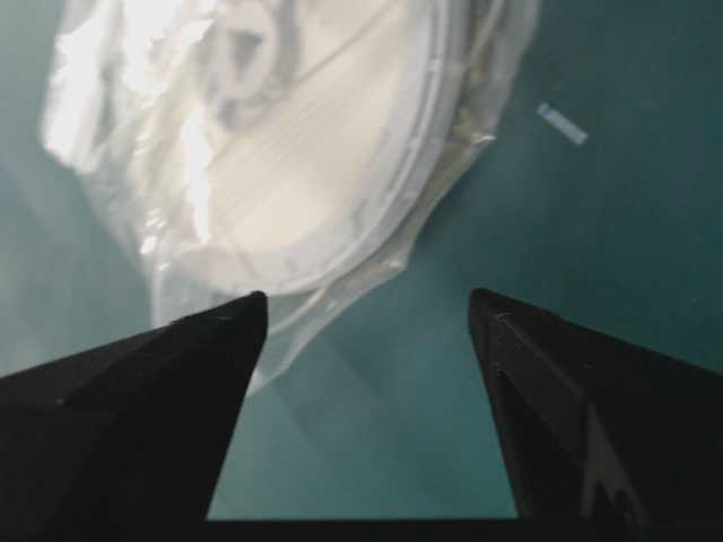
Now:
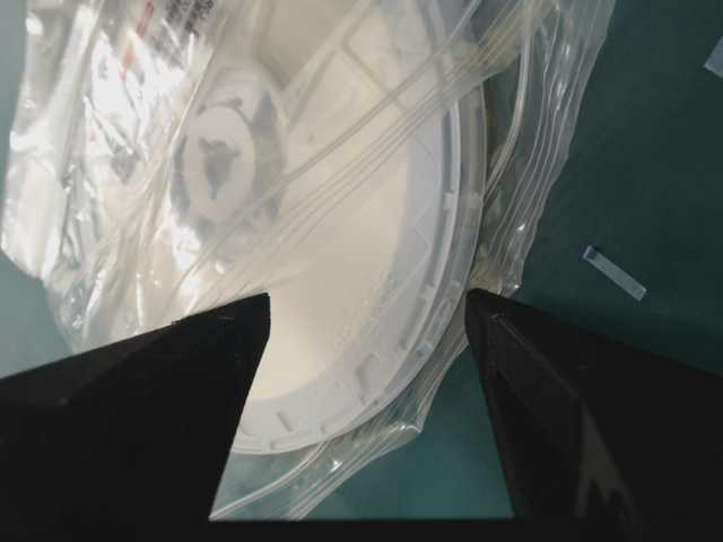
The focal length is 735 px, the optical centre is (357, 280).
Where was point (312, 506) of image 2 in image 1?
[311, 339]
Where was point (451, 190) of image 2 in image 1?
[438, 60]
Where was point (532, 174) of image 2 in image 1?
[503, 43]
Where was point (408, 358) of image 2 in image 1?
[395, 204]
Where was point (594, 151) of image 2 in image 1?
[552, 22]
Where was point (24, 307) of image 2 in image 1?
[61, 193]
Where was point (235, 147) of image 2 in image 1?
[260, 35]
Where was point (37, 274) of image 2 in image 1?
[73, 163]
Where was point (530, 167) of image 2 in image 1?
[501, 37]
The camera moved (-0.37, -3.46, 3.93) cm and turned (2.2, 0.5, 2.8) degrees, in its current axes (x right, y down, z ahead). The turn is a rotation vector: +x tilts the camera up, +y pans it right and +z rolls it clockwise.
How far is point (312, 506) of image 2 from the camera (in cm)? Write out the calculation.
Same point in image 1: (311, 339)
Lens distortion: small
With the camera's turn undone = (311, 339) rotated by (-2.2, -0.5, -2.8) degrees = (308, 370)
Disparity in y = 370 - 506 = -136 px
Pixels from centre = 370 - 280 = 90 px
Depth = (focal length * move down - pixels from centre * move ahead) / disparity = (735 * (-3.46) - 90 * 3.93) / (-136) = (-2543.1 - 353.7) / (-136) = -2896.8 / (-136) = 21.3 cm
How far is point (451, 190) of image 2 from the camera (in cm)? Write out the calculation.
Same point in image 1: (438, 60)
Lens distortion: small
With the camera's turn undone = (438, 60) rotated by (-2.2, -0.5, -2.8) degrees = (421, 87)
Disparity in y = 87 - 190 = -103 px
Pixels from centre = 87 - 280 = -193 px
Depth = (focal length * move down - pixels from centre * move ahead) / disparity = (735 * (-3.46) - (-193) * 3.93) / (-103) = (-2543.1 - (-758.49)) / (-103) = -1784.61 / (-103) = 17.3 cm
